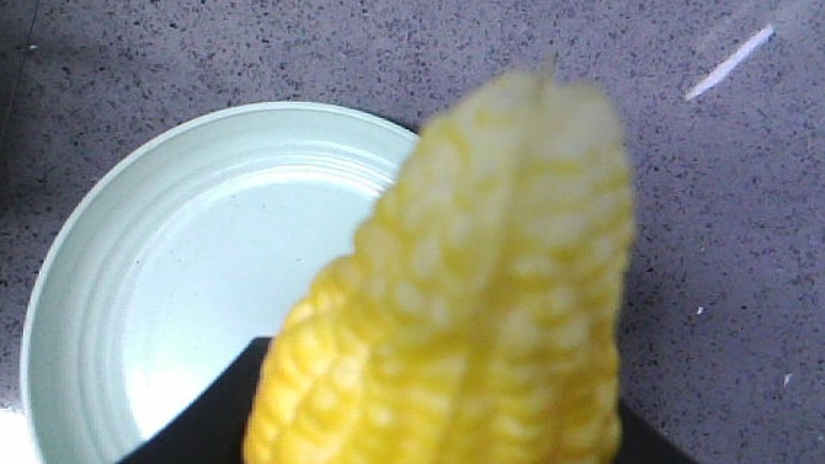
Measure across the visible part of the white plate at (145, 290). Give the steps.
Real span ≈ 16.6 cm
Endpoints: (22, 393), (360, 112)
Span in the image = √((360 − 22)² + (393 − 112)²) = 440 px
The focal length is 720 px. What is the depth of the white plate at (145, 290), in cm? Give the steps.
Distance = focal length × real span ÷ span in the image = 720 × 16.6 ÷ 440 = 27.2 cm
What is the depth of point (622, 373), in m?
0.317
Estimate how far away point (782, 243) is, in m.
0.329
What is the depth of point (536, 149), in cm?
7.3
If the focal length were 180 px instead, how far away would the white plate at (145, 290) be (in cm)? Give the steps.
Distance = focal length × real span ÷ span in the image = 180 × 16.6 ÷ 440 = 6.8 cm
